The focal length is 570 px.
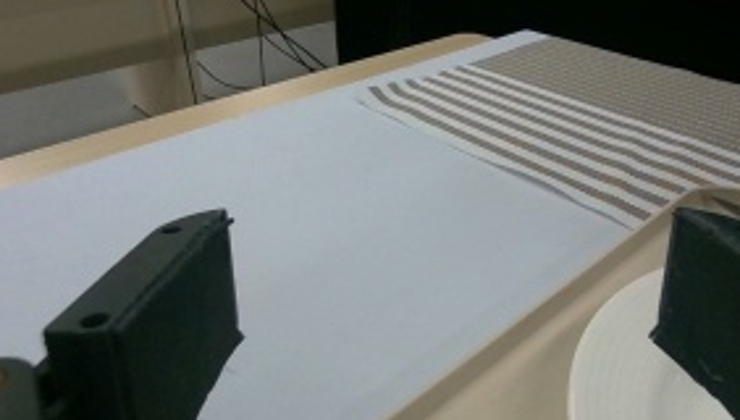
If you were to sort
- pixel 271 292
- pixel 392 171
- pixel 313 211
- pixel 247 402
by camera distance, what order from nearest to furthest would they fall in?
pixel 247 402 < pixel 271 292 < pixel 313 211 < pixel 392 171

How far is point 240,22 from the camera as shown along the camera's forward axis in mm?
1865

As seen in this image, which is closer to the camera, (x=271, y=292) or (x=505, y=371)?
(x=505, y=371)

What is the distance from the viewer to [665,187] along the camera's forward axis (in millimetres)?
386

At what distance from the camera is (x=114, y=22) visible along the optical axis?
1607 mm

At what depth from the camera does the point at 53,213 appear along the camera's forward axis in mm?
370

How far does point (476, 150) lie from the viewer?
435mm

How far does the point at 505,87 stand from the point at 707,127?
183 millimetres

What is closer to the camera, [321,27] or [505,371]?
[505,371]

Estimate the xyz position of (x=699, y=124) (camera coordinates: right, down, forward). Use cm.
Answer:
(28.4, -7.4, 47.2)

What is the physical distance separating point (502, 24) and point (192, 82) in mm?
1117

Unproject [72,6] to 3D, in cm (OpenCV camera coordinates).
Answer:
(-77.8, -53.4, 152.6)

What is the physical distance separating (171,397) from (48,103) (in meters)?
2.55

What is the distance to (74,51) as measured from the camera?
1578mm

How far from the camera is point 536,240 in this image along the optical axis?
337mm

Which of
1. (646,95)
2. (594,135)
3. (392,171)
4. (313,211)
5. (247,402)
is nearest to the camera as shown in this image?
(247,402)

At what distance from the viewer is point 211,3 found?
1781 mm

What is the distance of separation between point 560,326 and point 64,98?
2466 mm

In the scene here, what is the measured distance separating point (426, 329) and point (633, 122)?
0.32 m

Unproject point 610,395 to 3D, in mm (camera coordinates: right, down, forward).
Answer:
(92, 71, 213)

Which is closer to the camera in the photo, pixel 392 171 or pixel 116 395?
pixel 116 395

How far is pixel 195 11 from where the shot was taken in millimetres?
1763

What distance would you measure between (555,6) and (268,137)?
2.408 feet
